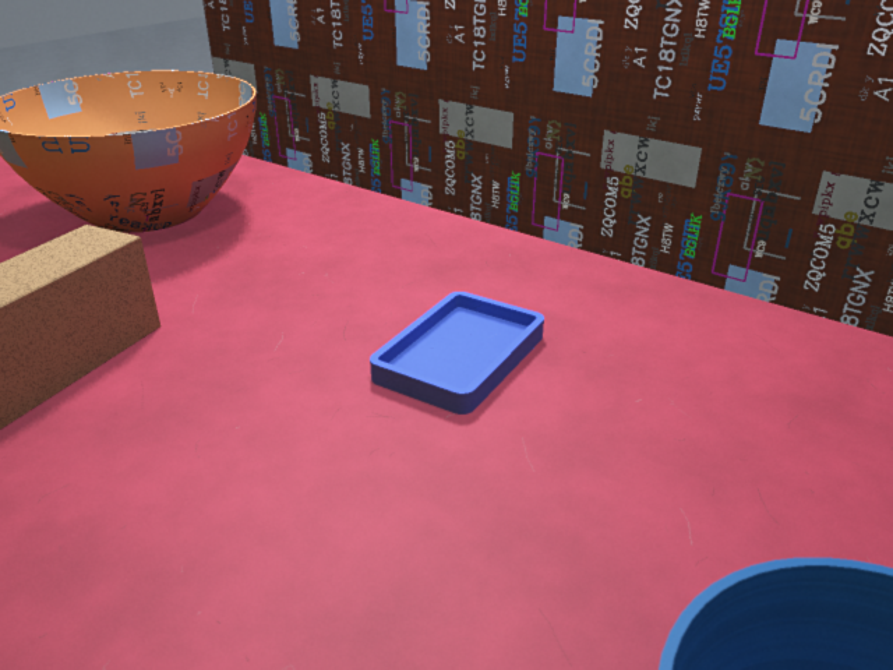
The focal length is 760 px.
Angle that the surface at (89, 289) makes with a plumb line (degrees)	0°
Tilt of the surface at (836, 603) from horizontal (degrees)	82°
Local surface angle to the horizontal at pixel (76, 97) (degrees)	76°
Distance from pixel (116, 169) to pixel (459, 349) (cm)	31 cm
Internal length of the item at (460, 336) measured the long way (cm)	10 cm
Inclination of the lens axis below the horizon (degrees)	31°
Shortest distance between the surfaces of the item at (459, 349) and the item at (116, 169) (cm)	24 cm
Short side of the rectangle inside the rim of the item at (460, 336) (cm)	6 cm
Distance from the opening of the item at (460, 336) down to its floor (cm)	1 cm
